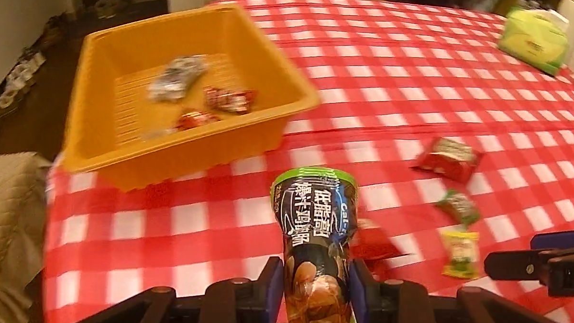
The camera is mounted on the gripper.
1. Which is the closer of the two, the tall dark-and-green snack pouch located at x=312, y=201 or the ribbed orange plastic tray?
The tall dark-and-green snack pouch.
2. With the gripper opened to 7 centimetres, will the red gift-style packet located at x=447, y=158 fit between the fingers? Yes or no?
Yes.
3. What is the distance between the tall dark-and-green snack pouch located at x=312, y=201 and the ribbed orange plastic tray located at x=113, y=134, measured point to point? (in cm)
~28.1 centimetres.
